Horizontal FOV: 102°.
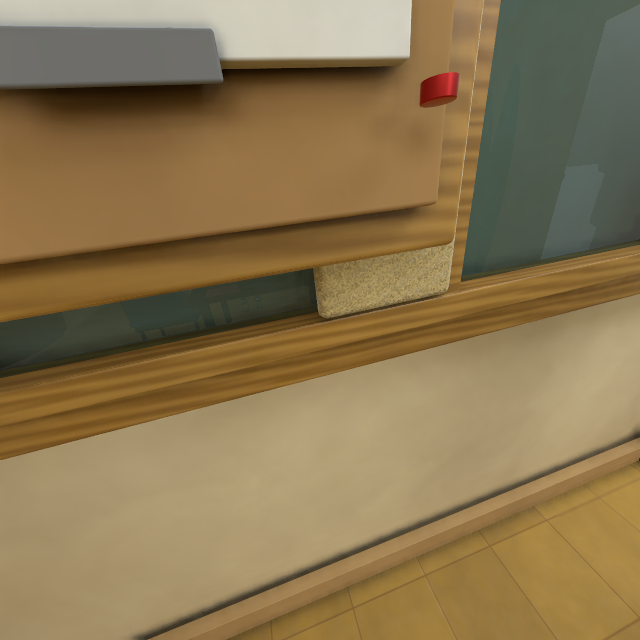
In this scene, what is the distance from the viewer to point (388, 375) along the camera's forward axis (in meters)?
0.683

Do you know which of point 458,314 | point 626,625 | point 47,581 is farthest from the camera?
point 626,625

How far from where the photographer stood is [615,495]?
1180mm

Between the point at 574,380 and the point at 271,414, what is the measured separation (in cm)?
109.2

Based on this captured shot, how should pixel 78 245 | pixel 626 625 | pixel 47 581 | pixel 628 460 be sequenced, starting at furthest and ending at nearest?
pixel 628 460 > pixel 626 625 > pixel 47 581 > pixel 78 245

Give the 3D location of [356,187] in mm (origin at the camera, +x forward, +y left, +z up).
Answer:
(226, -32, 116)

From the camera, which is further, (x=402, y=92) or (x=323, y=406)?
(x=323, y=406)

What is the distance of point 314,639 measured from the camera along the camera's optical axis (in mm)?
891

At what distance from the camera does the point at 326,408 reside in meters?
0.672

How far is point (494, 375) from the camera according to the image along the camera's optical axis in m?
0.805

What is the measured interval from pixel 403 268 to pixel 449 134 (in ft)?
0.652

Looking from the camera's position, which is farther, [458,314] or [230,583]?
[230,583]

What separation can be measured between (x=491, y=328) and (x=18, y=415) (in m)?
0.836

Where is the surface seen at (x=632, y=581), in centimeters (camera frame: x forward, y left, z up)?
(93.6, -113.1, -94.7)

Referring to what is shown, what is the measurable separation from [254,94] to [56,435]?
1.797ft

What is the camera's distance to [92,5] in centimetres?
13.5

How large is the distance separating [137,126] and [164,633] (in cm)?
141.1

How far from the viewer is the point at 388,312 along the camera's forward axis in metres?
0.461

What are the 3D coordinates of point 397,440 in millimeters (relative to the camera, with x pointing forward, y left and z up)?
(808, -242, -376)

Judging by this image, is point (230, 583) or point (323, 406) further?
point (230, 583)

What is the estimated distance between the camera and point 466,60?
231 mm

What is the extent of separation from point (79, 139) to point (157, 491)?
75.2 centimetres

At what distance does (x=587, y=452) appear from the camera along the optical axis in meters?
1.243
